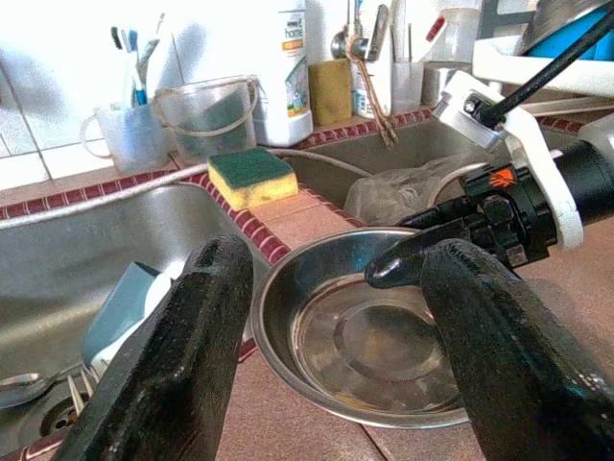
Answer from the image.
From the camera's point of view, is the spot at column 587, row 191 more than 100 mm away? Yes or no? yes
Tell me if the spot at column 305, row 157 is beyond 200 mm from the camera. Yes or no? yes
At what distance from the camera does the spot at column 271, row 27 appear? 461 mm
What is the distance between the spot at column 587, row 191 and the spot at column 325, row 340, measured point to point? 163 mm
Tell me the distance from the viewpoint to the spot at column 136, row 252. 495 mm
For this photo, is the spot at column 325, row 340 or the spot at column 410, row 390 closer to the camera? the spot at column 410, row 390
